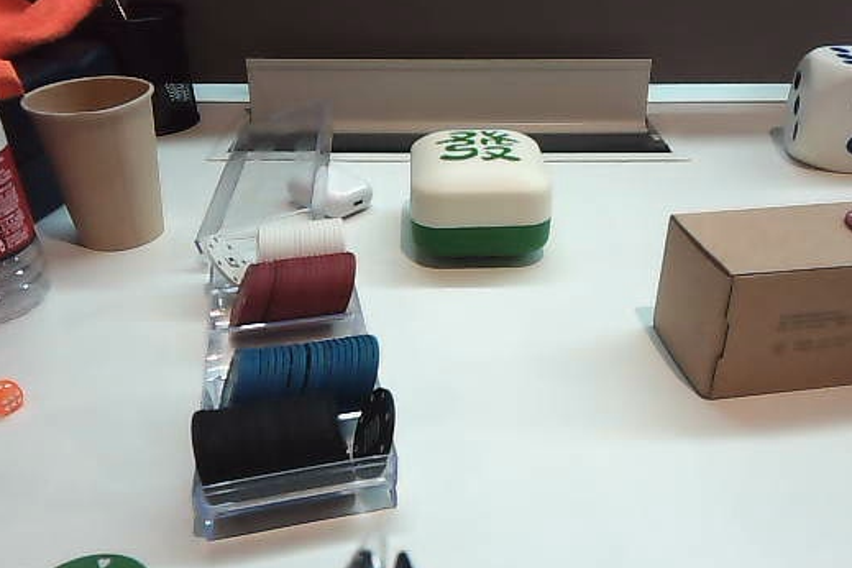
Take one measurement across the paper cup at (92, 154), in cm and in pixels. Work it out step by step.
True size: about 10.9 cm
Edges: (86, 77), (100, 250)
Apparent size = sqrt((100 - 86)^2 + (250 - 77)^2) = 174 px
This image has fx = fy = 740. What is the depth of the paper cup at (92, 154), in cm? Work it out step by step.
Depth = focal length * true size / apparent size = 740 * 10.9 / 174 = 46.4 cm
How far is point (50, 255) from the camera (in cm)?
47.7
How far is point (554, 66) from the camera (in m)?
0.675
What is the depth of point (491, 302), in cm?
42.6
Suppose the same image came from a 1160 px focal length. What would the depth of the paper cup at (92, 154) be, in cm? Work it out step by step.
Depth = focal length * true size / apparent size = 1160 * 10.9 / 174 = 72.7 cm
